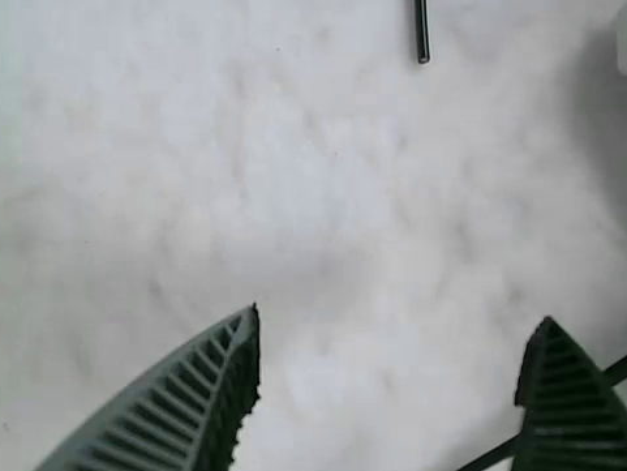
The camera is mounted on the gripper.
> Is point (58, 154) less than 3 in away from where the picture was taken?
no
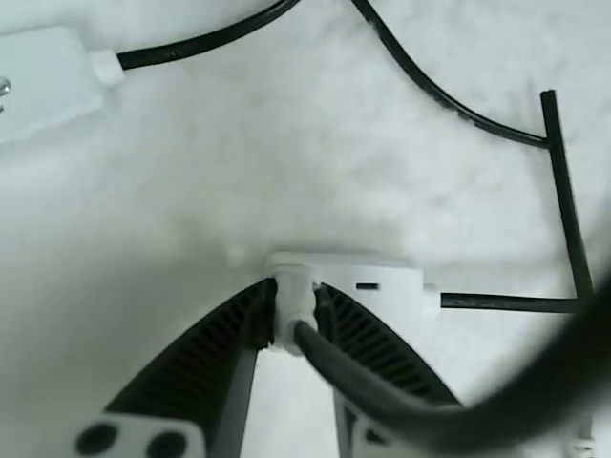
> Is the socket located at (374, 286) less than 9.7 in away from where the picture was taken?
yes
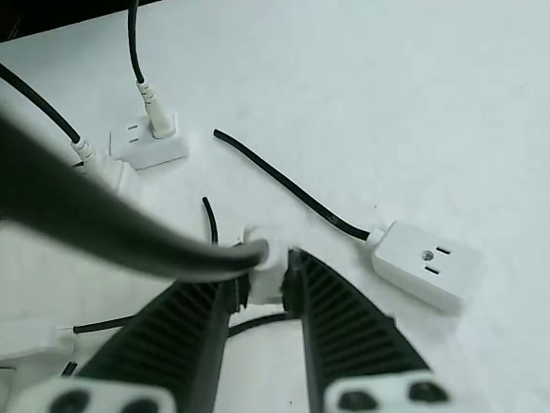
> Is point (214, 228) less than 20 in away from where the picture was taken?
yes
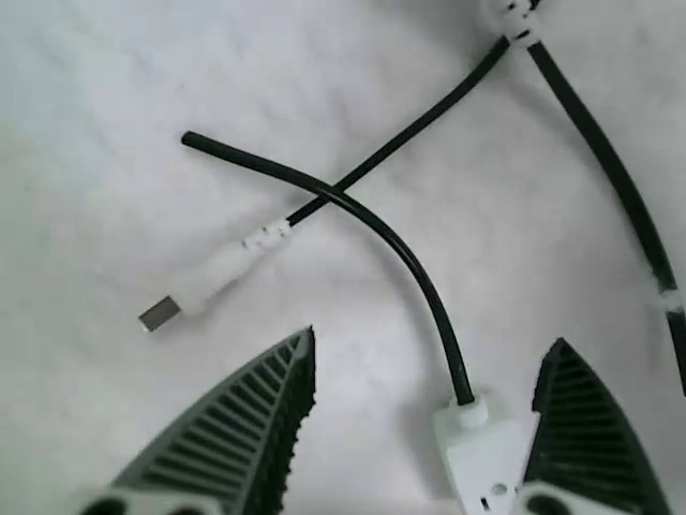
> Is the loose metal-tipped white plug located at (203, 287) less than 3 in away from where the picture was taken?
no
